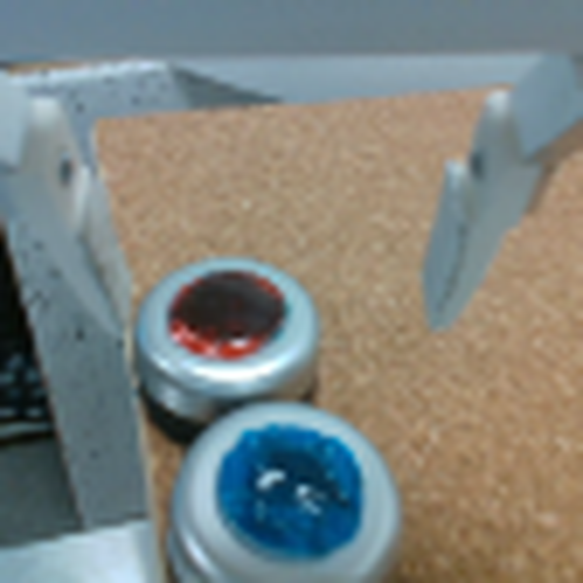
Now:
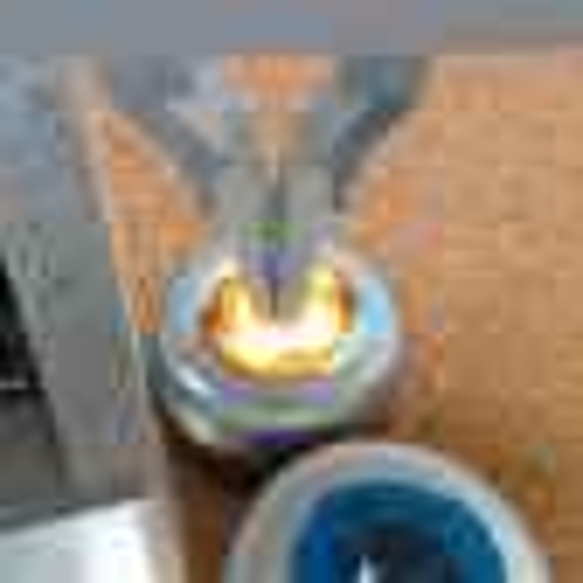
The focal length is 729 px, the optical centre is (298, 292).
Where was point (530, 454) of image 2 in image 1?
[420, 434]
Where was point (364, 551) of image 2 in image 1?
[266, 464]
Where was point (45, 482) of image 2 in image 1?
[53, 523]
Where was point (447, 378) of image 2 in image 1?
[362, 377]
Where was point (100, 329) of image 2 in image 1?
[112, 370]
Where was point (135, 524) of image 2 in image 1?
[134, 543]
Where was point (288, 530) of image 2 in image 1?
[216, 454]
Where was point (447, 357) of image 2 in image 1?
[364, 362]
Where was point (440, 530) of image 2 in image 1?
[319, 455]
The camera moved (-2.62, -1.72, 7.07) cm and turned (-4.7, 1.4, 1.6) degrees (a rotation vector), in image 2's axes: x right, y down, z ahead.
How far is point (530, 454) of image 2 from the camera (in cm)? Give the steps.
Match in image 1: (420, 434)
Lens distortion: small
Corrected for the turn = (420, 434) rotated by (4.7, -1.4, -1.6) degrees = (403, 369)
Shift in x = 403 − 530 = -127 px
Pixels from centre = 403 − 298 = 105 px
Depth = (focal length × move right − pixels from centre × move ahead) / shift = (729 × (-2.62) − 105 × 7.07) / (-127) = (-1909.98 − 742.35) / (-127) = -2652.33 / (-127) = 20.9 cm
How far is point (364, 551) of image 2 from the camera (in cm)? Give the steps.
Match in image 1: (266, 464)
Lens distortion: small
Corrected for the turn = (266, 464) rotated by (4.7, -1.4, -1.6) degrees = (253, 403)
Shift in y = 403 − 551 = -148 px
Pixels from centre = 403 − 292 = 111 px
Depth = (focal length × move down − pixels from centre × move ahead) / shift = (729 × (-1.72) − 111 × 7.07) / (-148) = (-1253.88 − 784.77) / (-148) = -2038.65 / (-148) = 13.8 cm
